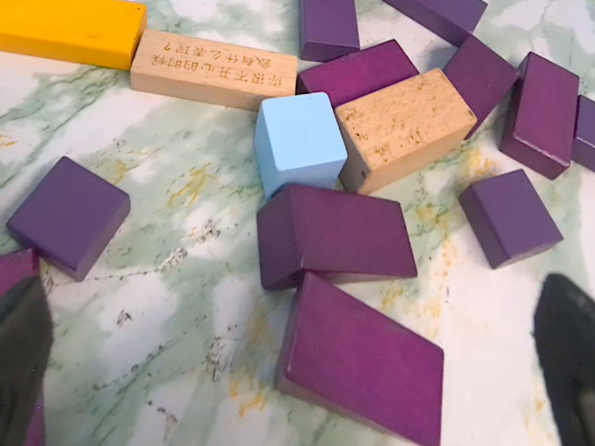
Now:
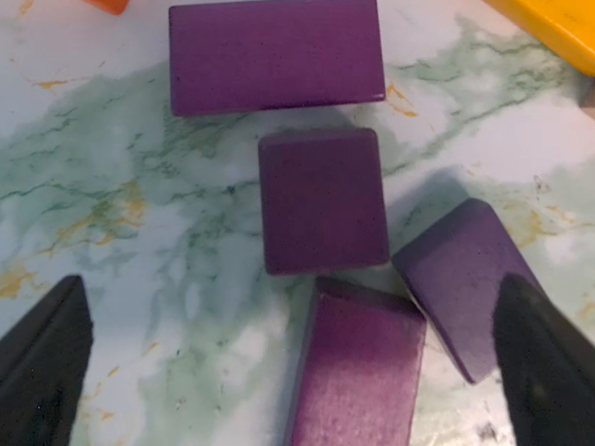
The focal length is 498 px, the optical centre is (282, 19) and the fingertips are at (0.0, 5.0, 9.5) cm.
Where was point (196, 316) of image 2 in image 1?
out of view
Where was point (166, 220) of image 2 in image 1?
out of view
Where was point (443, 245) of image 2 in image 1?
[38, 196]
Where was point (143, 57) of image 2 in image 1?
out of view
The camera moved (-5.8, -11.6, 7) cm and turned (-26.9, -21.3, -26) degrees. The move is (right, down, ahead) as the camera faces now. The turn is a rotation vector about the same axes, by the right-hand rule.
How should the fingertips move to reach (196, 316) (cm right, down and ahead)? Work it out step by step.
In image 1: out of view, so can't triangulate
Depth ≈ 14.0 cm
Right of the camera ≈ -2.4 cm
Down from the camera ≈ 7.9 cm
From the fingertips = (right, down, depth) - fingertips = (-2.4, 7.9, 14.0) - (0.0, 5.0, 9.5) = (-2.4, 2.9, 4.5) cm
Between the fingers? no
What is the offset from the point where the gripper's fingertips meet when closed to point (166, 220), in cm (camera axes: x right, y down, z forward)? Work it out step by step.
In image 1: out of view, so can't triangulate
Depth ≈ 14.4 cm
Right of the camera ≈ -3.4 cm
Down from the camera ≈ 5.5 cm
From the fingertips = (right, down, depth) - fingertips = (-3.4, 5.5, 14.4) - (0.0, 5.0, 9.5) = (-3.4, 0.5, 4.9) cm
Between the fingers? no
